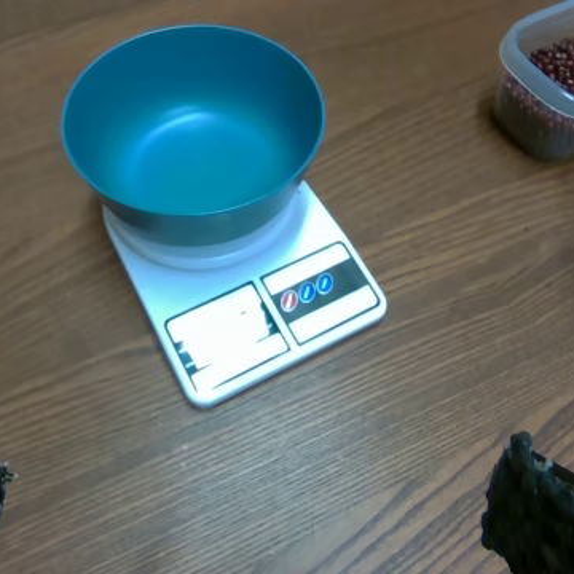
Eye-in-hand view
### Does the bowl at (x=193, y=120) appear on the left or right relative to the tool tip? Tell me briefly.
Should be left.

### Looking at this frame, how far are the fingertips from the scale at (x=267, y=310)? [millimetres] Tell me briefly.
Estimated at 260 millimetres.

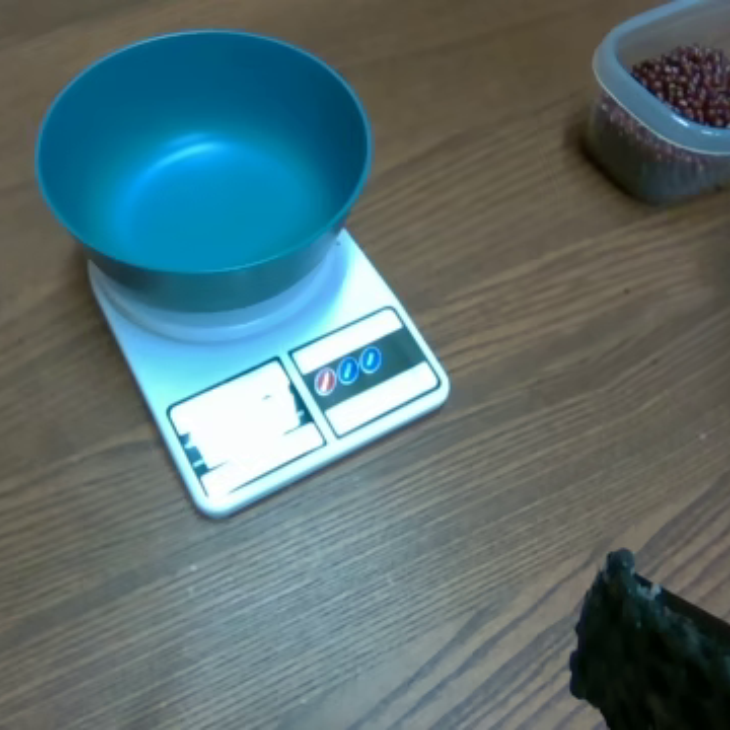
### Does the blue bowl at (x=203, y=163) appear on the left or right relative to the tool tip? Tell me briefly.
Should be left.

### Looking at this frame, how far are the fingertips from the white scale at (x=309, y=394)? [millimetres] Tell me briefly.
Estimated at 260 millimetres.

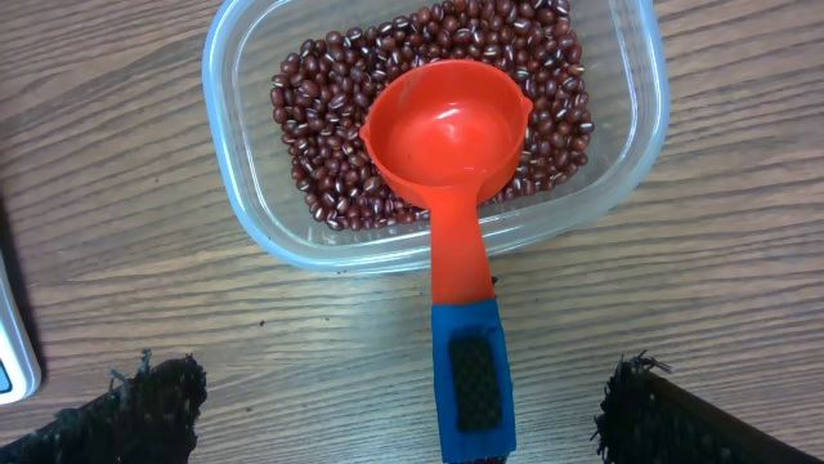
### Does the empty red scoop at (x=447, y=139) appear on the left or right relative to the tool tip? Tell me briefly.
Should be right.

